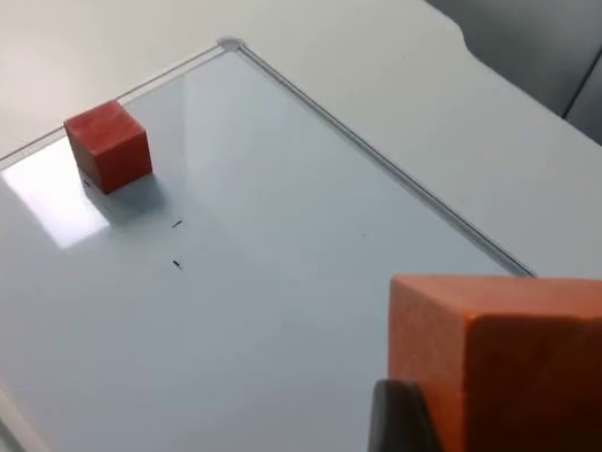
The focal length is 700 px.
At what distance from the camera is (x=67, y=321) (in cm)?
53.3

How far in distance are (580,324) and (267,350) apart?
0.46 m

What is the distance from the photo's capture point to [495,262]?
61.4cm

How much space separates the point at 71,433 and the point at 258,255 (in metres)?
0.20

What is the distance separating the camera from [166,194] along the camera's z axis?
0.62m

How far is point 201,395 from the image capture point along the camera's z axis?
1.668 ft

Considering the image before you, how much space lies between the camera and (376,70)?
2.478ft

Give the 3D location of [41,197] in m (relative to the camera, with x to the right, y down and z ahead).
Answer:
(-0.221, -0.024, 0.600)

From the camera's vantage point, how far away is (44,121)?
2.159 ft

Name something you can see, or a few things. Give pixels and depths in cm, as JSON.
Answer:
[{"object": "orange cube", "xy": [540, 380], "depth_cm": 9.1}]

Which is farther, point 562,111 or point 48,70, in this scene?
point 562,111

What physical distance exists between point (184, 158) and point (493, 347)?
0.57 meters

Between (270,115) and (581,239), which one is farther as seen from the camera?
(270,115)

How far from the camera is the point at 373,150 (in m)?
0.68

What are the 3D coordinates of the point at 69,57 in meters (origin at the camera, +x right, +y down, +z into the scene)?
(-0.233, -0.169, 0.713)

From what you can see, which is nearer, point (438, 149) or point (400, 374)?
point (400, 374)

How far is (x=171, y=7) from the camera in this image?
779mm

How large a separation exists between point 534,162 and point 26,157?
1.574 ft
